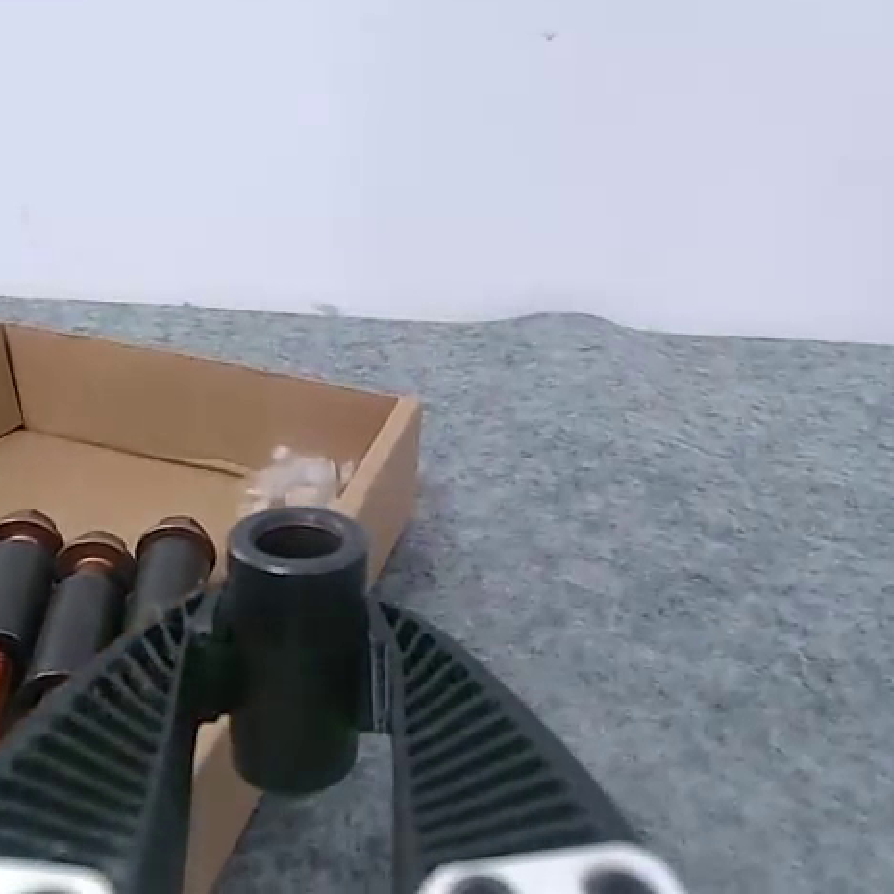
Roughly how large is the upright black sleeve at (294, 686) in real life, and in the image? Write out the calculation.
True size ~ 3.7 cm
Opposite edges: (292, 506), (296, 792)
Size in the image = sqrt((296 - 292)**2 + (792 - 506)**2) = 286 px
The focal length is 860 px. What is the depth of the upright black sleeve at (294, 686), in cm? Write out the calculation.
Distance from the camera = focal length * true size / size in the image = 860 * 3.7 / 286 = 11.1 cm
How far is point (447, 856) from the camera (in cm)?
7.8
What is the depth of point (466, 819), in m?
0.082
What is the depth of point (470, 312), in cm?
43.1
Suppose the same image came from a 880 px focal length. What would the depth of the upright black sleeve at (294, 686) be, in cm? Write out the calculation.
Distance from the camera = focal length * true size / size in the image = 880 * 3.7 / 286 = 11.4 cm
